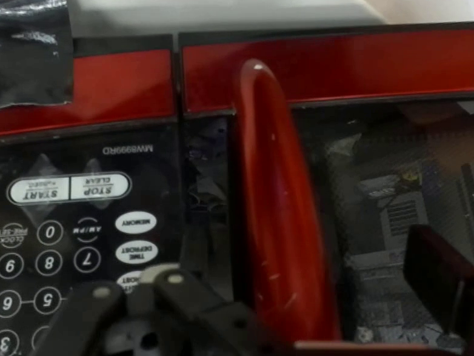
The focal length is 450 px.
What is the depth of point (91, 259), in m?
0.190
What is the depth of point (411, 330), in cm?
19.2
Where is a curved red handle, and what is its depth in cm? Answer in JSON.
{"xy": [291, 273], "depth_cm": 15.6}
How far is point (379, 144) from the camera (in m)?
0.213
